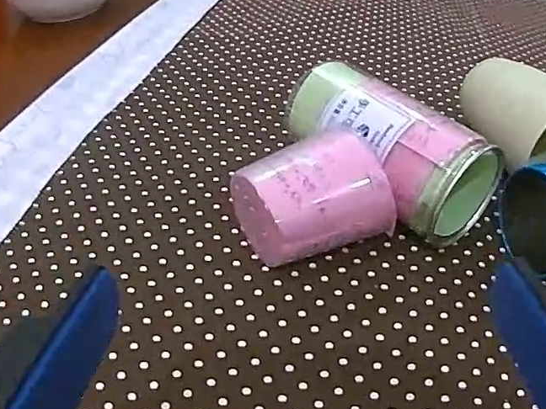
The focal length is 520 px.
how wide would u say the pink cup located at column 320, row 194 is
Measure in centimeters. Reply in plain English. 5.8 cm, roughly.
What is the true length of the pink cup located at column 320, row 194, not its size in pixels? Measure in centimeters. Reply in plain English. I make the pink cup located at column 320, row 194 about 8.2 cm.
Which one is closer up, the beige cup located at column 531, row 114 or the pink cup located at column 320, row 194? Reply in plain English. It looks like the pink cup is nearer.
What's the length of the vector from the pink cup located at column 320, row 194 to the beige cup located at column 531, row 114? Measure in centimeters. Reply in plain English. ~15.8 cm
